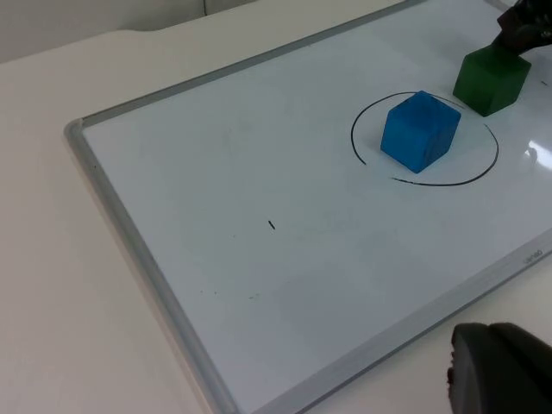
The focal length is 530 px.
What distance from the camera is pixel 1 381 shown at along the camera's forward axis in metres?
0.391

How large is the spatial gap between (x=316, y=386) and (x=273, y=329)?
0.181 ft

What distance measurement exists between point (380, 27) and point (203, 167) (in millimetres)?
328

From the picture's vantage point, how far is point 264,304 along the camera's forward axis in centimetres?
43.0

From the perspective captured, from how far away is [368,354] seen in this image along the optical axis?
0.402 m

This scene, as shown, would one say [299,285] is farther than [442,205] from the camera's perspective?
No

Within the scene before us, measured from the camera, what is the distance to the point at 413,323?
419 millimetres

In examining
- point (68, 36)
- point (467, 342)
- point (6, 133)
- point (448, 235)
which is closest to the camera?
point (467, 342)

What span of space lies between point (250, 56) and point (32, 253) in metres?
0.349

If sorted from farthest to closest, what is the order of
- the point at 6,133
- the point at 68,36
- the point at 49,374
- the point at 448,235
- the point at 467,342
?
the point at 68,36
the point at 6,133
the point at 448,235
the point at 49,374
the point at 467,342

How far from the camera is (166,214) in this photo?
0.493 meters

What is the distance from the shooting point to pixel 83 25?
68.2 cm

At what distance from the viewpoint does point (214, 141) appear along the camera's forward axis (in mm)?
554

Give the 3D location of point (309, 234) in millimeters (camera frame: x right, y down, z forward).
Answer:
(27, 16, 475)

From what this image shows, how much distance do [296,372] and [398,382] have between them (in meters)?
0.075

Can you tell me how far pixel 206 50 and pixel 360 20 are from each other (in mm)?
207

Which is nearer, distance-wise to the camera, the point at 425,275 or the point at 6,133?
the point at 425,275

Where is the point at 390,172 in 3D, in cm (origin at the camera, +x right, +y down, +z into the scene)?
(11.0, -4.3, 52.4)

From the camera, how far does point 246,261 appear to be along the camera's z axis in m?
0.457

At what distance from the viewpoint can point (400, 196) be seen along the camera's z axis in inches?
19.85

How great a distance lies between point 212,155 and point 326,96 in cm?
15.4

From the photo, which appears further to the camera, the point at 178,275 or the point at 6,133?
the point at 6,133

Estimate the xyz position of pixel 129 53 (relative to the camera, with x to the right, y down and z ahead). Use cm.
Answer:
(-18.6, -20.2, 66.3)
